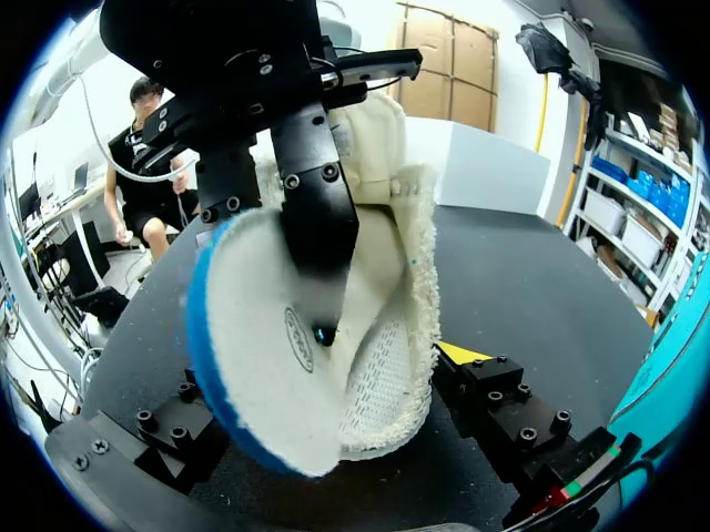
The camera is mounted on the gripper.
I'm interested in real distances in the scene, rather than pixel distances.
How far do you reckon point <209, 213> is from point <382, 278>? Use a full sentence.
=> As the crow flies, point <209, 213> to point <382, 278> is 8.3cm.
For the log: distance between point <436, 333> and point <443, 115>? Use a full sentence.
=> As the crow flies, point <436, 333> to point <443, 115> is 154.9cm.
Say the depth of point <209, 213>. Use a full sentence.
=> The image puts point <209, 213> at a depth of 7.1cm.
